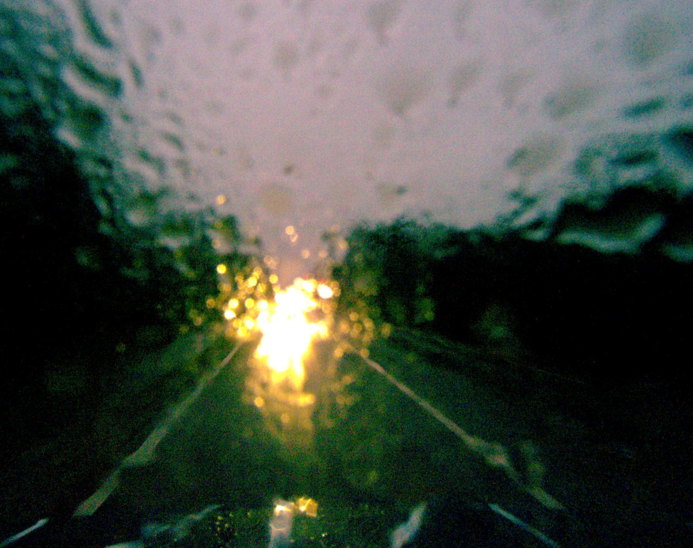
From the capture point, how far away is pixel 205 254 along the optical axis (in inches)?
2829

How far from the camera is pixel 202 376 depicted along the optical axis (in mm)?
8532

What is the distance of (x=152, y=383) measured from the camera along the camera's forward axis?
27.4ft

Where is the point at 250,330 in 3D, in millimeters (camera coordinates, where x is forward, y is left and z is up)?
(19734, 4844, -2818)

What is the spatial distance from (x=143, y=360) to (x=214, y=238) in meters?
68.0

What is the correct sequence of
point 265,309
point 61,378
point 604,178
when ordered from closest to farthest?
point 61,378 < point 265,309 < point 604,178

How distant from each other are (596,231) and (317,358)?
28310 mm

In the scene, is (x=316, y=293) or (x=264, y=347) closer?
(x=264, y=347)

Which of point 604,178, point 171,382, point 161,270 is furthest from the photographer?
point 604,178

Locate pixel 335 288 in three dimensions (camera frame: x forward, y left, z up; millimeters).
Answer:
(60955, 1894, -2210)

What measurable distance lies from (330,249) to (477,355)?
49003 millimetres

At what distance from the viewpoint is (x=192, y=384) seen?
25.3 feet

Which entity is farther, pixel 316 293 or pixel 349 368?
pixel 316 293

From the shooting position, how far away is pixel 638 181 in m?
48.0

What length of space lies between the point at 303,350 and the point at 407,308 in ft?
70.8

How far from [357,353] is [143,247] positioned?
21.0 metres

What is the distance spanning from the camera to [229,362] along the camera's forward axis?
10020 mm

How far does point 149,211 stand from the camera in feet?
86.4

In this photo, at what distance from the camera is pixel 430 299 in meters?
27.5

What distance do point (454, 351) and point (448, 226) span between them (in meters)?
55.0

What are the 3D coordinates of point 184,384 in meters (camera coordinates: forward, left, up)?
(7.88, 3.36, -2.28)

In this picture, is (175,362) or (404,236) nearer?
(175,362)

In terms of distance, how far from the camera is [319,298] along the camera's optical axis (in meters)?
60.7
